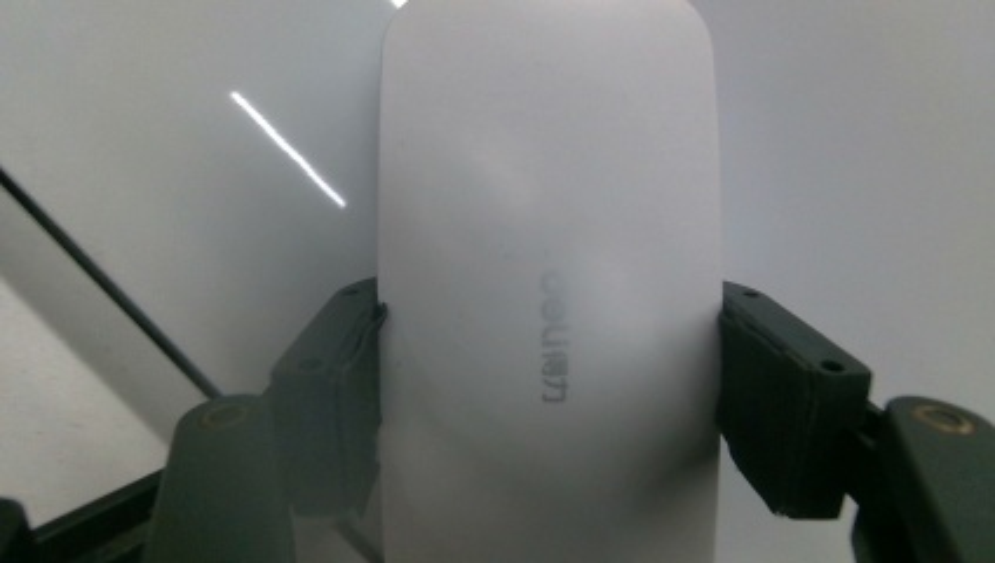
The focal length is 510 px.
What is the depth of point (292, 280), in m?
0.113
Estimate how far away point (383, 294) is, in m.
0.088
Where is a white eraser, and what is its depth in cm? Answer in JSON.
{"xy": [550, 268], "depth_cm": 8.6}
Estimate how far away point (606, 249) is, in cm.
8.7
